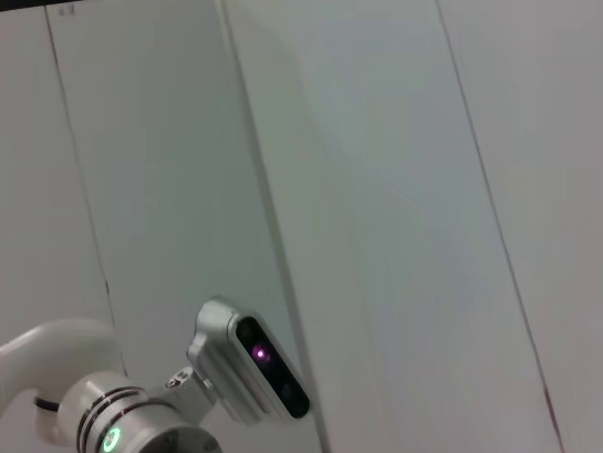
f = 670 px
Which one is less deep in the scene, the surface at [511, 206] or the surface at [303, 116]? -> The surface at [511, 206] is closer.
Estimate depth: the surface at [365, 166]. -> It's about 37.2 in away.
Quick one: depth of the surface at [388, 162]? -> Roughly 34.8 in from the viewpoint.
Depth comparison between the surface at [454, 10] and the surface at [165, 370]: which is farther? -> The surface at [165, 370] is further.
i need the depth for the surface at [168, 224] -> It's about 56.9 in away.
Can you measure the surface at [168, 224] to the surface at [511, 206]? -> Around 36.0 in.
